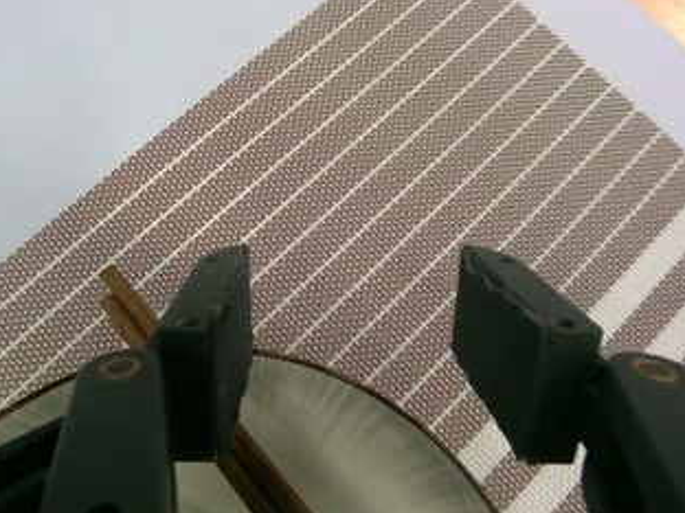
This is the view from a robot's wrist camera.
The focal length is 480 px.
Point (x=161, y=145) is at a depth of 0.167 meters.
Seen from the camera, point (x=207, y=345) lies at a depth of 0.070 meters.
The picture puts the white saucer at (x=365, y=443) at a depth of 0.134 meters.
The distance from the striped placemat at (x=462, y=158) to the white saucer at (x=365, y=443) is 0.107 meters.
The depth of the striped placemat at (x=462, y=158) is 0.179 meters.
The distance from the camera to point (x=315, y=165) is 0.173 meters.
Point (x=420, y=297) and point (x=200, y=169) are 0.090 meters apart.
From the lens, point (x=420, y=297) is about 0.168 meters away.
